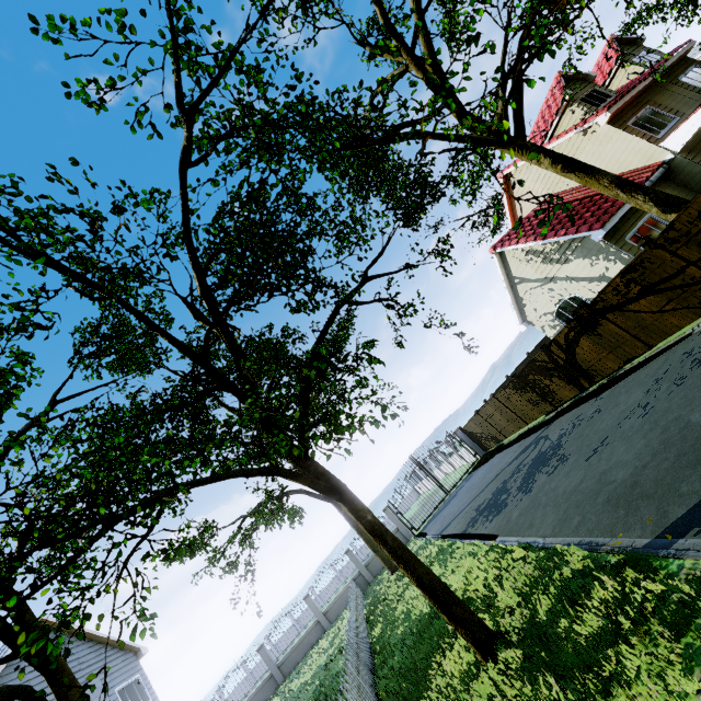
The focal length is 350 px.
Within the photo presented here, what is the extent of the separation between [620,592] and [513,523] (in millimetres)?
5555

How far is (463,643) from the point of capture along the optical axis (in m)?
5.86

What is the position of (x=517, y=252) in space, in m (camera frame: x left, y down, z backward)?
(-7.68, -4.51, -16.12)

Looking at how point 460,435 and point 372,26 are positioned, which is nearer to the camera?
point 372,26

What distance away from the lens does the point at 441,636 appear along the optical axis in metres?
7.05

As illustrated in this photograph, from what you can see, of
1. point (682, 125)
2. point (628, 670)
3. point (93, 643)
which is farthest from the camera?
point (93, 643)

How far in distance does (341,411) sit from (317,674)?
582 inches

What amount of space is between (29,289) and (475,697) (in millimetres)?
10022

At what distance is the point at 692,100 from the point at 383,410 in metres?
22.4

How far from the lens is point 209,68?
6.17 m

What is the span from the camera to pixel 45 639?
10.3ft

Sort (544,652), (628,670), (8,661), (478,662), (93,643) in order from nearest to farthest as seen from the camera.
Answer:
1. (628,670)
2. (544,652)
3. (478,662)
4. (8,661)
5. (93,643)

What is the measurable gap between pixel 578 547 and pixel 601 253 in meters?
11.8

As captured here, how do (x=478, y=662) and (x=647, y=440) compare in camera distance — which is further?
(x=647, y=440)

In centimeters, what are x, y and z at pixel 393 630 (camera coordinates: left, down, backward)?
(-125, 808, -1012)

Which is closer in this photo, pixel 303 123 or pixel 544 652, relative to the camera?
pixel 544 652

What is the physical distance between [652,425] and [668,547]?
3.51m

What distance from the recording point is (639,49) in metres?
17.6

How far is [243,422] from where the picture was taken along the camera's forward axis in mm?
4305

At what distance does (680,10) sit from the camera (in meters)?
16.5

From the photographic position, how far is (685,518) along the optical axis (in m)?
4.36

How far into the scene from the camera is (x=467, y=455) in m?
26.2

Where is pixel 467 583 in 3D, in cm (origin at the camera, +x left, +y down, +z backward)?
(-280, 558, -841)
